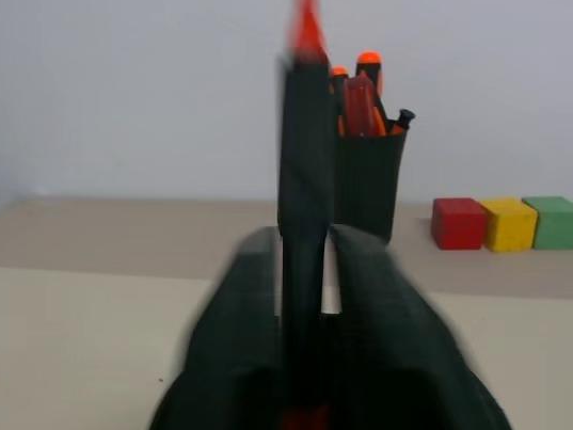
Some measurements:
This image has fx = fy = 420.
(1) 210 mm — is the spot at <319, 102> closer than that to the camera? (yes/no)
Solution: Yes.
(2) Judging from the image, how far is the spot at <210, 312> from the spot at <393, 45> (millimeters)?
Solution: 443
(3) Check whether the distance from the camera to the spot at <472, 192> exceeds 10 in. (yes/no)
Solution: Yes.
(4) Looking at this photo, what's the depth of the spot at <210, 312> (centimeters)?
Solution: 6.9
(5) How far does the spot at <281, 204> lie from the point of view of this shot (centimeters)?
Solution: 10.1
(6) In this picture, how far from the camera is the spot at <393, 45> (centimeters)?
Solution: 44.6
